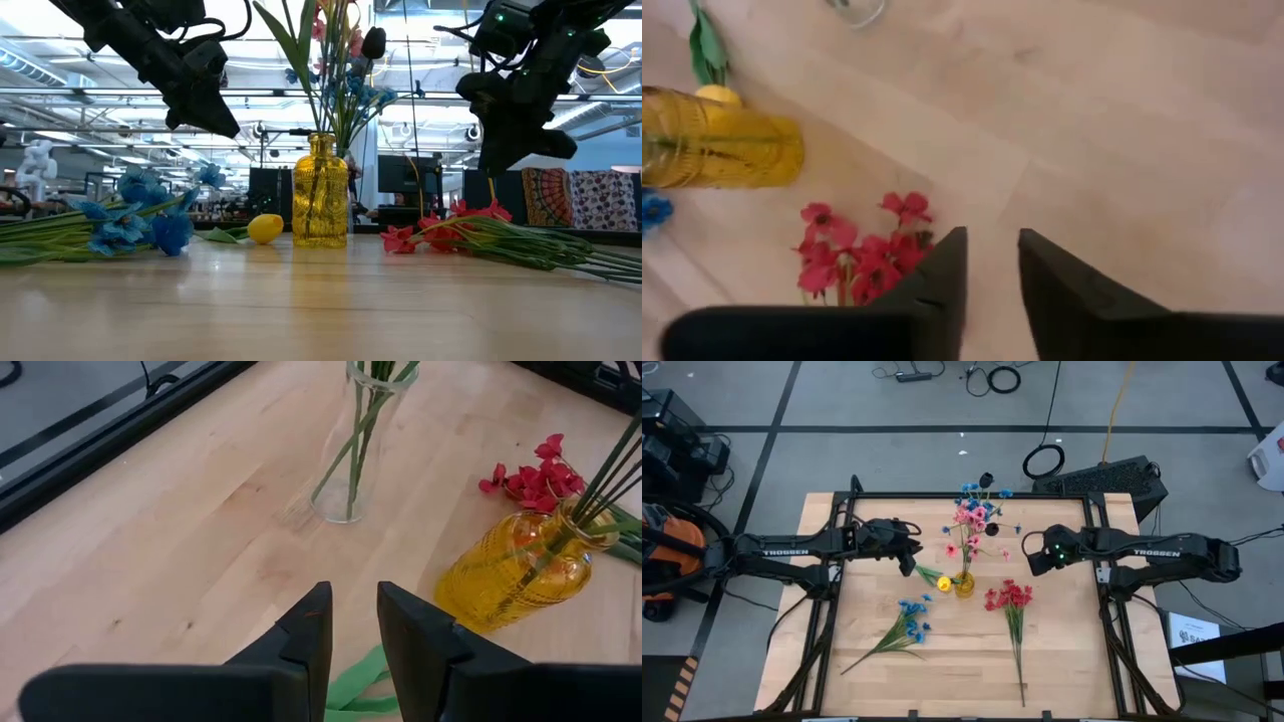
**Question:** What's the camera's distance to the spot at (108,445)? (Unit: mm)
**Answer:** It's 290 millimeters away.

**Question:** Give me the range from the camera to the spot at (487,551). (Unit: mm)
**Answer:** Around 232 millimeters.

**Question:** Which is the more faraway one, the spot at (141,378) or the spot at (246,691)?
**Answer:** The spot at (141,378) is further away.

**Question:** Guess how far the spot at (321,528) is from the lens. (Unit: mm)
**Answer:** Looks like 299 millimeters.

**Question:** From where the camera stands, is the spot at (567,573) or the spot at (317,640) closer?
**Answer:** The spot at (317,640), by the look of it.

**Question:** How far is the spot at (108,445) located from the spot at (321,528)? (Unit: mm)
**Answer:** I'd say 206 millimeters.

